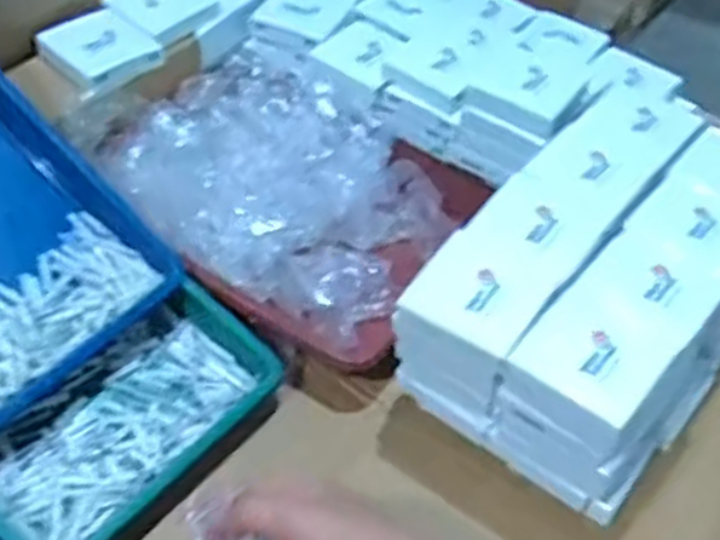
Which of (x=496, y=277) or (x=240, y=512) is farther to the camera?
(x=496, y=277)

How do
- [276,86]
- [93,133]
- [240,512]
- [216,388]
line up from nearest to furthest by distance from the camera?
[240,512] < [216,388] < [93,133] < [276,86]

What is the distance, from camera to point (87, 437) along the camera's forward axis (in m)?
0.66

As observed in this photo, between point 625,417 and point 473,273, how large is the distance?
145mm

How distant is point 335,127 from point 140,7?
23.1cm

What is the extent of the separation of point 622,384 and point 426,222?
1.041 feet

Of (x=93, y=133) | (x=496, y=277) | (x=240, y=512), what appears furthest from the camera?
(x=93, y=133)

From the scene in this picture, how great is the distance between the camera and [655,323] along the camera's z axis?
60.9 cm

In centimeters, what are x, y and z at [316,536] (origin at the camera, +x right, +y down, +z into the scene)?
(-2.3, 14.0, 46.9)

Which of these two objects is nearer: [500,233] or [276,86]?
[500,233]

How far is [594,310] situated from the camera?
0.62 m

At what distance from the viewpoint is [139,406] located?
2.265 ft

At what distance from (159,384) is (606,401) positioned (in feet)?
1.13

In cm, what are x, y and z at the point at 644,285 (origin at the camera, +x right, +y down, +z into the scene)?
(20.3, 1.1, 64.2)

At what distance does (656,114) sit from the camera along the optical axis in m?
0.80

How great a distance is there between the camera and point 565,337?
60.7 cm

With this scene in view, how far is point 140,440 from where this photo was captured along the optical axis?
0.67m

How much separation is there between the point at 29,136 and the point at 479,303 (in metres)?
0.42

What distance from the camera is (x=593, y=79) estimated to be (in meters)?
0.87

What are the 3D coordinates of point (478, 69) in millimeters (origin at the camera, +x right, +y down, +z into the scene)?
(112, -189, 844)

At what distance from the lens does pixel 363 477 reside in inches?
26.85

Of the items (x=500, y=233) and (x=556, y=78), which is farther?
(x=556, y=78)

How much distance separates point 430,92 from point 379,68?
61mm
